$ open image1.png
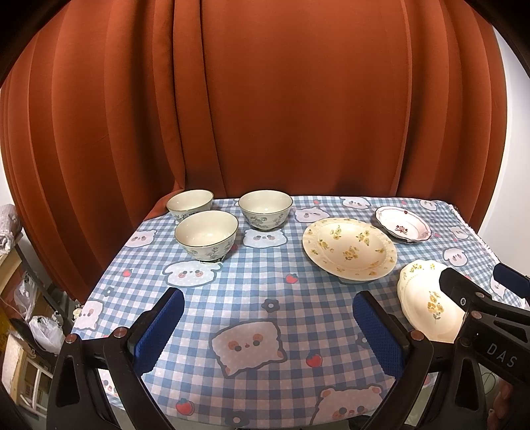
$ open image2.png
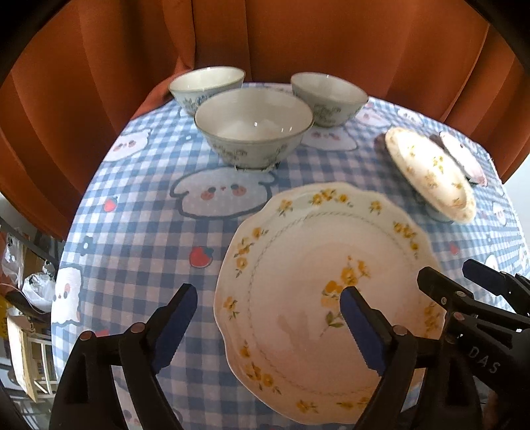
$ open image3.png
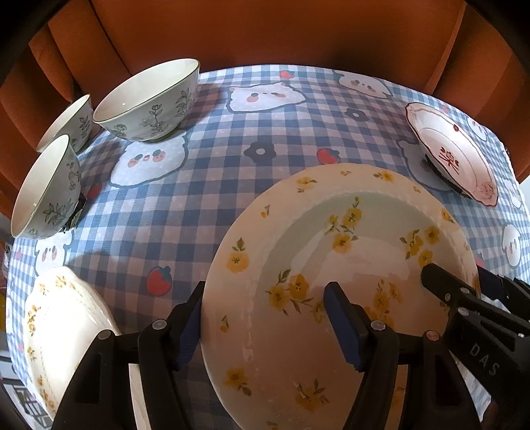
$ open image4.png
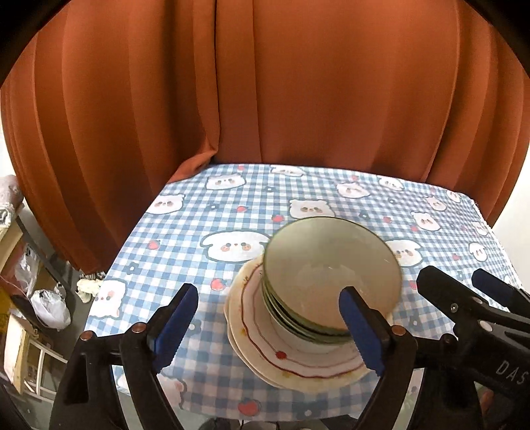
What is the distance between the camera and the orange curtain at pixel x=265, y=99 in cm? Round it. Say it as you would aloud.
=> forty-four centimetres
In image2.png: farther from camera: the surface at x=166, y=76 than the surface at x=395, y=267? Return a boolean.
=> true
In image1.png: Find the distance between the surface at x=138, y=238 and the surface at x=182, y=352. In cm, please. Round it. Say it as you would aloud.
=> thirty-six centimetres
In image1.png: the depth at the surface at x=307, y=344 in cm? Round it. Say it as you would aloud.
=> twenty-six centimetres
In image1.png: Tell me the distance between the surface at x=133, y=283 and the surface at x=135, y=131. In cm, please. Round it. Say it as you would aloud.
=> forty-five centimetres
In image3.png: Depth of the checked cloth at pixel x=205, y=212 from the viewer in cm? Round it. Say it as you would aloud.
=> sixteen centimetres
